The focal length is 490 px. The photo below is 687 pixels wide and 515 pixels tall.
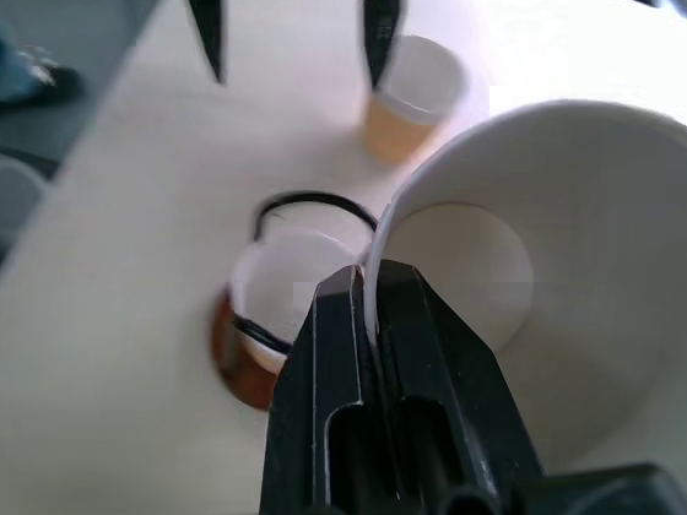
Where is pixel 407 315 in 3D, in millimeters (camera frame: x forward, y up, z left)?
(70, -8, -9)

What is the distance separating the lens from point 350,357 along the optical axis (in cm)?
6.6

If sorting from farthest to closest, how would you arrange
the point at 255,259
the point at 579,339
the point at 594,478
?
the point at 255,259
the point at 579,339
the point at 594,478

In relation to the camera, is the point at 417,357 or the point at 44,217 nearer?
the point at 417,357

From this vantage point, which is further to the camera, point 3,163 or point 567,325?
point 3,163

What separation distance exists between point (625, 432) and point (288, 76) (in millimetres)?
397

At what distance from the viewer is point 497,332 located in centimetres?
14.1

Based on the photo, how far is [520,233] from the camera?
0.135 m

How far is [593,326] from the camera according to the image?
125mm

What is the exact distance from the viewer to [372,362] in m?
0.068

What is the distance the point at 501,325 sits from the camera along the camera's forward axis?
0.463ft

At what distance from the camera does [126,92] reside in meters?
0.375

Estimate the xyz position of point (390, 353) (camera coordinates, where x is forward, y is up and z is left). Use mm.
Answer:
(66, -13, -6)

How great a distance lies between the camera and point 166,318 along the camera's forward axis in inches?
12.04

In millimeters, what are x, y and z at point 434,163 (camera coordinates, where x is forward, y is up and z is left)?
(82, 16, -15)

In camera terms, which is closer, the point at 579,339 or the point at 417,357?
the point at 417,357

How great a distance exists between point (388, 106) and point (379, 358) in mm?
316

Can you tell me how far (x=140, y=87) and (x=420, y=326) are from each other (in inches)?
15.18

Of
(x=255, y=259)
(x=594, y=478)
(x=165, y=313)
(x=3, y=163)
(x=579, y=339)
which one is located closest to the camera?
(x=594, y=478)

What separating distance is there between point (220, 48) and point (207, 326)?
0.174 m

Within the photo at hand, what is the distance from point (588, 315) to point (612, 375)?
1.7cm

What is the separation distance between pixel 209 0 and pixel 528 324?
6.86 inches

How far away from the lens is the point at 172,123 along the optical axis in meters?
0.374
